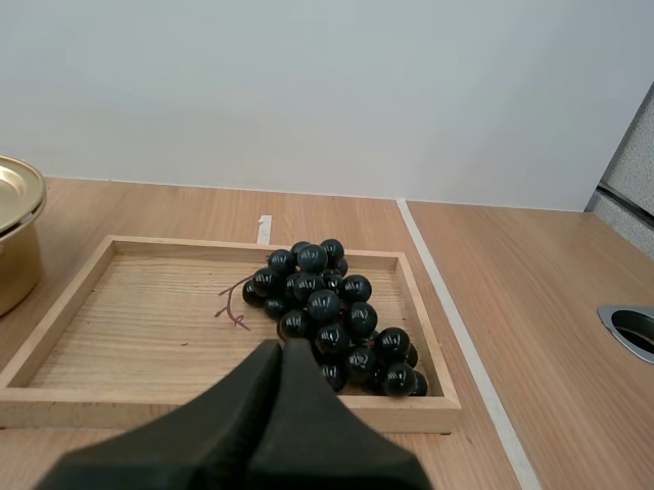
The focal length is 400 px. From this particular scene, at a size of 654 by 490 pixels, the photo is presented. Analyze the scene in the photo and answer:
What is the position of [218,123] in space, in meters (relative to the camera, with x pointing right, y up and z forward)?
(-0.123, 0.137, 0.436)

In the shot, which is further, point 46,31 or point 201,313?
point 46,31

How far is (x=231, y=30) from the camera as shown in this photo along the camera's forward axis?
1.260 feet

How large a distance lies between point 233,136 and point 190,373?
0.28 m

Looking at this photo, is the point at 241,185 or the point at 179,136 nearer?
the point at 179,136

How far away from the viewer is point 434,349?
0.881 ft

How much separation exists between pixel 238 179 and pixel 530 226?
0.36 m

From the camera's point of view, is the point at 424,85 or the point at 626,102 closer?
the point at 424,85

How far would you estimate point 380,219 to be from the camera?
1.500 feet

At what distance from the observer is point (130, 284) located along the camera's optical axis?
31.0 centimetres

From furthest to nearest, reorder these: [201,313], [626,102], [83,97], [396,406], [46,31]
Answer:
1. [626,102]
2. [83,97]
3. [46,31]
4. [201,313]
5. [396,406]

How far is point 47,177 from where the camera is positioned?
0.46 m

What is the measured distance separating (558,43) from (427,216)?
22.5 centimetres

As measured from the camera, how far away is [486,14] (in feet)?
1.29

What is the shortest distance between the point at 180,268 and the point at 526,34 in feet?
1.35

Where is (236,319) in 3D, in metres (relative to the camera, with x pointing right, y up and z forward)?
(-0.069, -0.053, 0.293)

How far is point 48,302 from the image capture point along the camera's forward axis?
0.972ft

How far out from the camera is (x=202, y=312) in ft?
0.96

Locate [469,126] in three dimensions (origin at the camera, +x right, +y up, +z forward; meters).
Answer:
(0.161, 0.141, 0.456)

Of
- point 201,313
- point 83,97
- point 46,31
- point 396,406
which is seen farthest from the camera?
point 83,97

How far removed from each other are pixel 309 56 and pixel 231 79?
8.4 centimetres

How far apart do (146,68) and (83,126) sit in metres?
0.10

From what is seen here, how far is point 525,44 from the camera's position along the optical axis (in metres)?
0.41
